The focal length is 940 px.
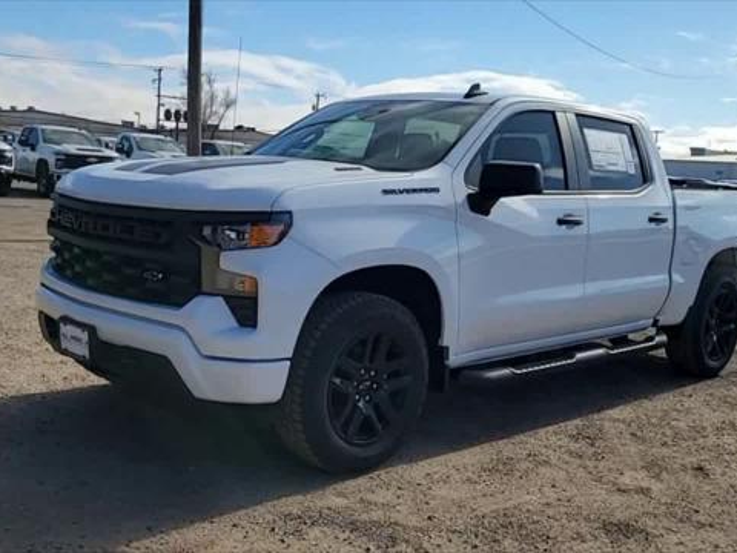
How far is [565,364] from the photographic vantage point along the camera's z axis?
5584 millimetres

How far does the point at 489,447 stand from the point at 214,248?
2.03 meters

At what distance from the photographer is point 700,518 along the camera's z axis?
169 inches

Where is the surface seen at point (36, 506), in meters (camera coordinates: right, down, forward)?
(-1.43, 0.99, 4.07)

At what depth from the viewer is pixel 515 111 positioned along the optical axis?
5432mm

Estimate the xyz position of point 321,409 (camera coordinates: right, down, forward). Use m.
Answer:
(-0.22, 0.61, 4.34)

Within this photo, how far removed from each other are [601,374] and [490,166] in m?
3.01

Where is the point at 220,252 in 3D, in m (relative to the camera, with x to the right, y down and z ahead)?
(-0.65, -0.10, 4.11)

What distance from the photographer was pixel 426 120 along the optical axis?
5.39 meters

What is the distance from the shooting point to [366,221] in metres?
4.45

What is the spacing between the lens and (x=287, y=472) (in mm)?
4632

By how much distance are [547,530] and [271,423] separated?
4.38ft

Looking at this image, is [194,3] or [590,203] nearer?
[590,203]

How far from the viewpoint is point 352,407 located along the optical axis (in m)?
4.56

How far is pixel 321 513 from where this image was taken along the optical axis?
13.6ft

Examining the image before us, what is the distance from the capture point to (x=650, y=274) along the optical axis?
625 centimetres

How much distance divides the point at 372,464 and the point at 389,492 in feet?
0.81

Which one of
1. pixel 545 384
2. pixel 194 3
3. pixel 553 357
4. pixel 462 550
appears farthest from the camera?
pixel 194 3

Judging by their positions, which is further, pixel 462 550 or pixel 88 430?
pixel 88 430

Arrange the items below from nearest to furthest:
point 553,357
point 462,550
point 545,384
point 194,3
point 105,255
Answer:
point 462,550 → point 105,255 → point 553,357 → point 545,384 → point 194,3

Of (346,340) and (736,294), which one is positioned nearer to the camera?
(346,340)

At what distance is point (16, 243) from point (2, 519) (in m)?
9.41

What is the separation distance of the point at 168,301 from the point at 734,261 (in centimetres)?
485
